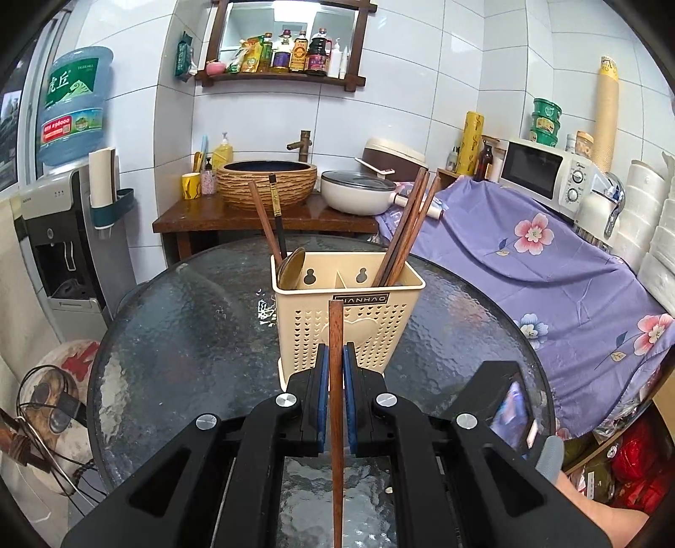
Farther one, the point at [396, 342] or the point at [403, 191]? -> The point at [403, 191]
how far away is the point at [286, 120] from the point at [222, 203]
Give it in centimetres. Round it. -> 50 cm
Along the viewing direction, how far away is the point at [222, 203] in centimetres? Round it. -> 90 cm
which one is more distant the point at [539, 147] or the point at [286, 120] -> The point at [286, 120]
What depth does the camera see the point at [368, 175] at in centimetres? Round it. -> 93 cm
